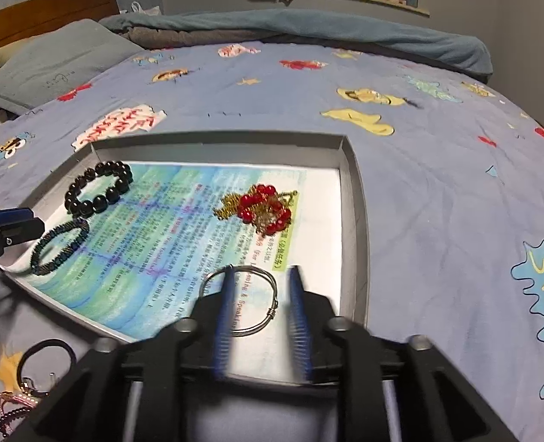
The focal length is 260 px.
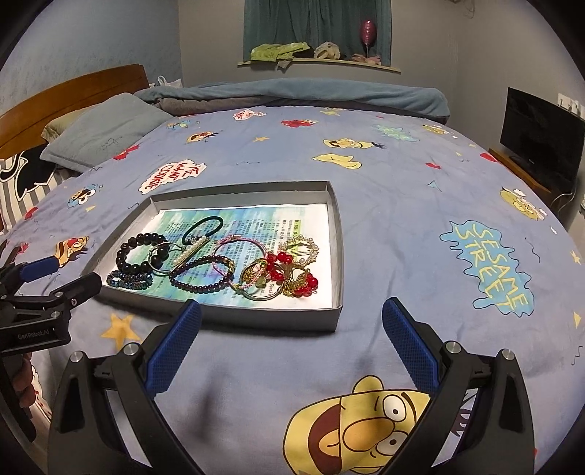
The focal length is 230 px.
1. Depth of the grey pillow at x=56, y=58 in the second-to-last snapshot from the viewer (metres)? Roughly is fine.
0.58
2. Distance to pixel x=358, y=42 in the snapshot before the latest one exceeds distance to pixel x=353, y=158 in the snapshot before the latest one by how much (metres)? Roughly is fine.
0.63
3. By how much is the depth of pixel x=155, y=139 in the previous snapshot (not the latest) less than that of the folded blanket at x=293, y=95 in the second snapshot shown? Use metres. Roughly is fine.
0.74
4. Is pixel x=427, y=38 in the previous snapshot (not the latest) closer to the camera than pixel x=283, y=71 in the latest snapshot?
yes
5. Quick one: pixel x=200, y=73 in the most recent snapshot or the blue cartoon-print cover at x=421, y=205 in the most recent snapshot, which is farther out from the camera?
pixel x=200, y=73 in the most recent snapshot
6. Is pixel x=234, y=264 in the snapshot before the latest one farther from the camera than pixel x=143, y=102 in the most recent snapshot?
no
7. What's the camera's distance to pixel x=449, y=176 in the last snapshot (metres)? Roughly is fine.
0.38
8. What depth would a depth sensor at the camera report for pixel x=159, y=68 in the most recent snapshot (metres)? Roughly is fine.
1.36
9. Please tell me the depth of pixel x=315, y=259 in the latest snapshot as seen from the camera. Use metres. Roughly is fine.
0.23
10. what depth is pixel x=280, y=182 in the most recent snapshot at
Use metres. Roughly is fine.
0.30
